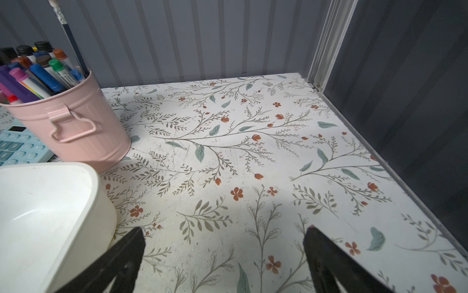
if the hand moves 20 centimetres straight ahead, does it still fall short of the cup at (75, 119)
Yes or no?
No.

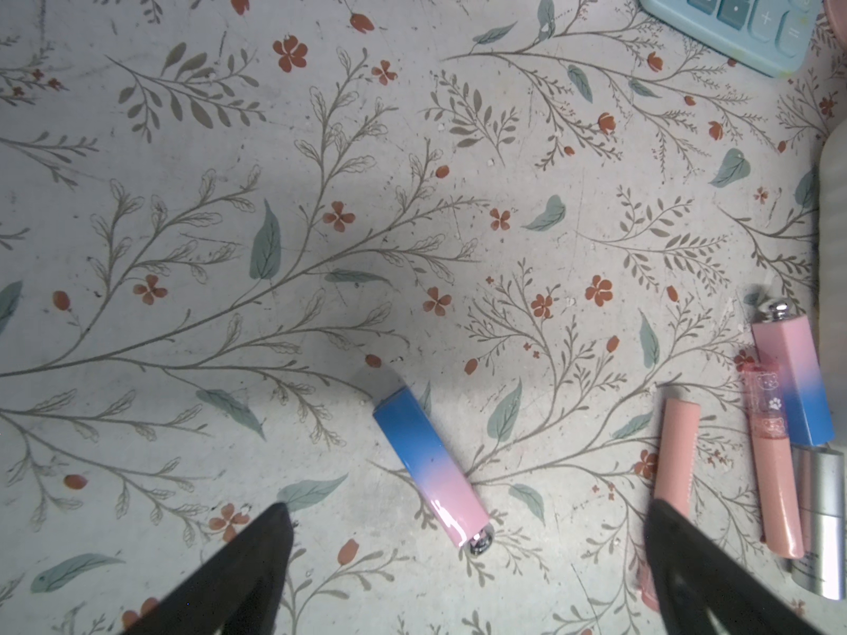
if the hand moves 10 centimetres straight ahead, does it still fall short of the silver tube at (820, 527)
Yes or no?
No.

